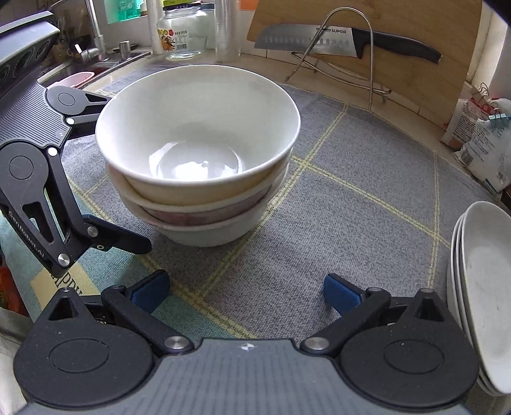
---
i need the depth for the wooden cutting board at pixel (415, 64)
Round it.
About 21 centimetres.
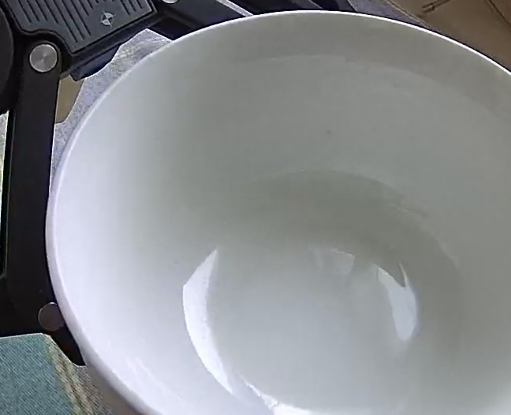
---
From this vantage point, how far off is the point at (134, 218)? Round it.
About 12 centimetres.
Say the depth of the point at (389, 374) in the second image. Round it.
About 12 centimetres.
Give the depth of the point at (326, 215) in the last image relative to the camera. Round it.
About 14 centimetres.
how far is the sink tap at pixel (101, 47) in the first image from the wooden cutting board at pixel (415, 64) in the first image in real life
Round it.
About 79 centimetres.
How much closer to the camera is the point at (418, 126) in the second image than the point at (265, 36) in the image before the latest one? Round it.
18 centimetres.
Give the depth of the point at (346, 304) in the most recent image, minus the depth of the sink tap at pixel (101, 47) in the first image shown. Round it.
-35 centimetres.
